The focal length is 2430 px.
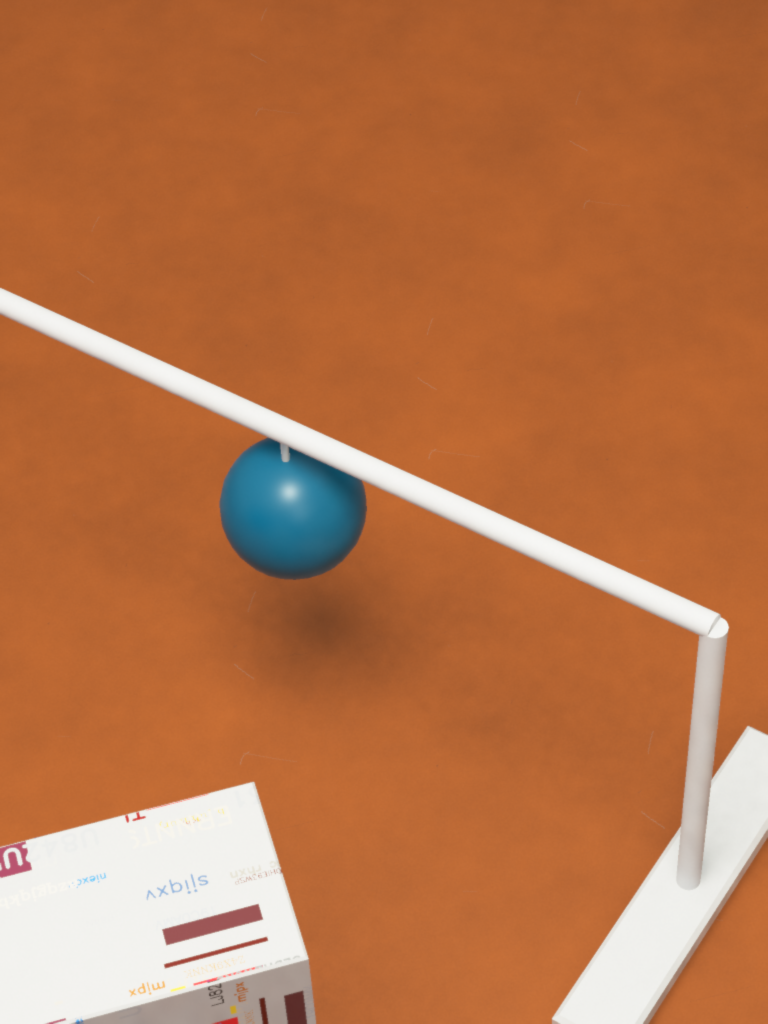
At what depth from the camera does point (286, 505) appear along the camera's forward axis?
35.79 inches

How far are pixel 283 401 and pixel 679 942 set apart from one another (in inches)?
13.63

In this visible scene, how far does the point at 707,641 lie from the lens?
2.736 feet

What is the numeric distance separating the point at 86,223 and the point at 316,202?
11.8 cm

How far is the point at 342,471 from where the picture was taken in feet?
3.02

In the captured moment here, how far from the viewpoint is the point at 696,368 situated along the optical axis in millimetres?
1155

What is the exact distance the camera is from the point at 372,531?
1095 mm

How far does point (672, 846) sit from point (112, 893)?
1.077 ft

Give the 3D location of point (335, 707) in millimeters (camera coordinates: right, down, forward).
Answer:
(-21, 83, 1031)

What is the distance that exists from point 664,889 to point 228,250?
1.416 feet

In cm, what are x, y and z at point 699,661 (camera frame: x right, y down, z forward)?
(11.0, 5.2, 84.5)

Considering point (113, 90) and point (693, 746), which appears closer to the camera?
point (693, 746)

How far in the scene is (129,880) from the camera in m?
0.70

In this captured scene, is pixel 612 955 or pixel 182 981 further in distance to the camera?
pixel 612 955

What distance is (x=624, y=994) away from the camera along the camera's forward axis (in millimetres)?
922

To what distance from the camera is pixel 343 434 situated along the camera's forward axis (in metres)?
1.14
